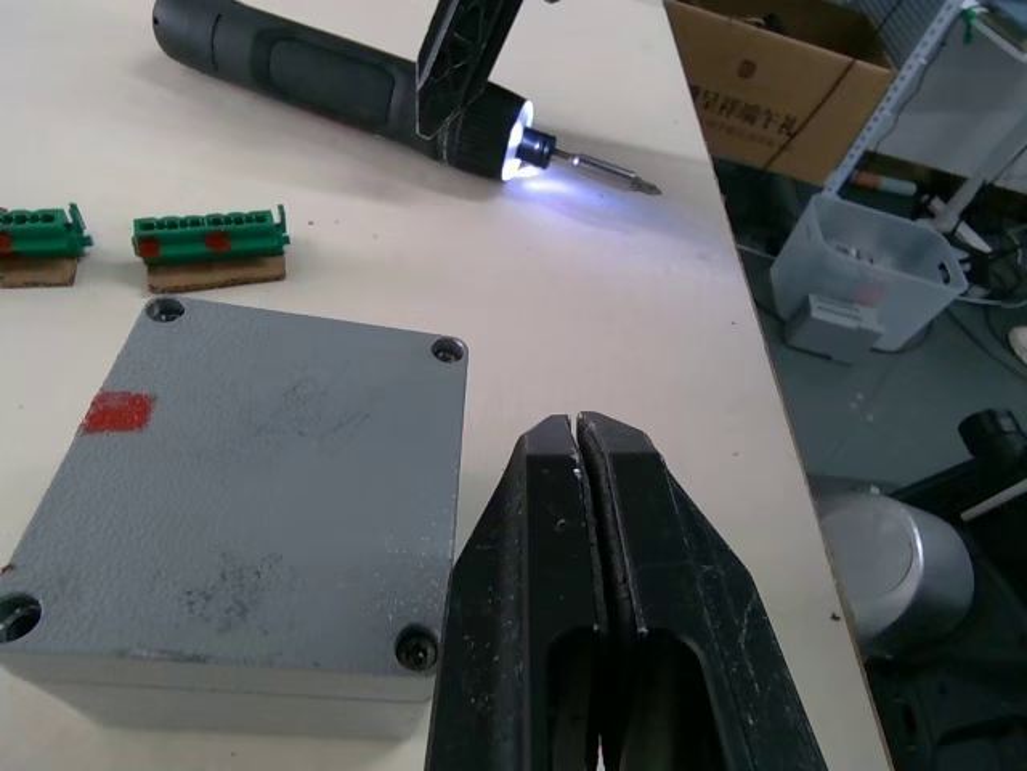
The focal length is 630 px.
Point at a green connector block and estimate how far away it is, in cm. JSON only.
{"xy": [241, 233], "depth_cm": 21.6}
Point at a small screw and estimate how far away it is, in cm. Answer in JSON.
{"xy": [414, 643], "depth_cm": 10.5}
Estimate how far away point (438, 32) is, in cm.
21.2
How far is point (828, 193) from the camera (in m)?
1.253
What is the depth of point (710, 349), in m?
0.249
